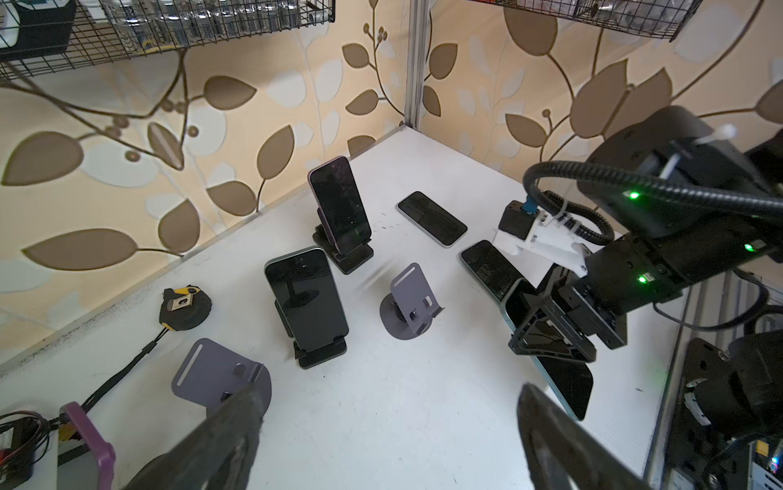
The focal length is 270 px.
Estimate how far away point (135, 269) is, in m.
0.486
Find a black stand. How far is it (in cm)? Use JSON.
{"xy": [311, 358], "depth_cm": 39.6}
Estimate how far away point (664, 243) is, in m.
0.207
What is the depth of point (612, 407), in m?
0.368
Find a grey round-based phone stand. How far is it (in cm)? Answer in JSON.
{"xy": [409, 305], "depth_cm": 38.5}
